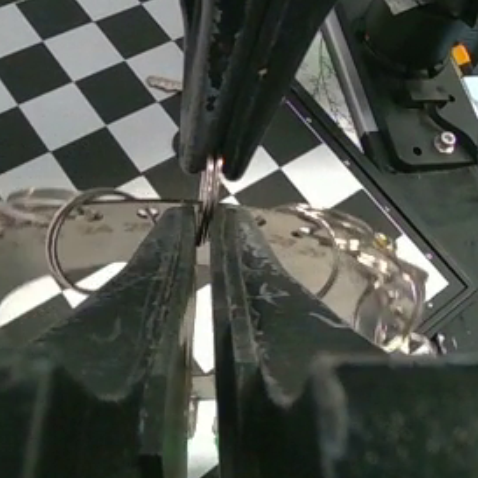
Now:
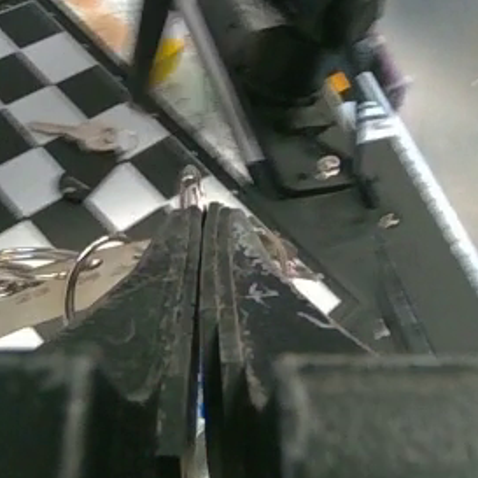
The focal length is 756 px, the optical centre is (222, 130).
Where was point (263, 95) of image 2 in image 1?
[383, 64]
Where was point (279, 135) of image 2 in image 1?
[396, 107]
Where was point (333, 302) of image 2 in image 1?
[441, 283]
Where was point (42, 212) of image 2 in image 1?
[156, 168]
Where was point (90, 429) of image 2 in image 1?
on the gripper
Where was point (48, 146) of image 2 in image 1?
[165, 102]
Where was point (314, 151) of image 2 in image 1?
[430, 126]
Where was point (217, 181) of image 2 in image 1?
[329, 150]
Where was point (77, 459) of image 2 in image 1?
on the gripper
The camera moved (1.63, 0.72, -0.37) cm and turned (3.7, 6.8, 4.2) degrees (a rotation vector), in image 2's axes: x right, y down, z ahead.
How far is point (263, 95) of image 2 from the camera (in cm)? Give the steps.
In image 1: (383, 64)
Lens distortion: small
Corrected for the turn = (383, 64) rotated by (-3.7, -6.8, -4.2) degrees = (287, 106)
Shift in x = 287 - 263 = 24 px
Pixels from centre = 287 - 222 = 65 px
Depth = (focal length · move right - pixels from centre · move ahead) / shift = (756 · 1.63 - 65 · (-0.37)) / 24 = (1232.28 - (-24.05)) / 24 = 1256.33 / 24 = 52.3 cm
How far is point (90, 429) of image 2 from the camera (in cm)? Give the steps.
In image 1: it moves with the camera, so can't triangulate
Depth by eye ≈ 3.6 cm
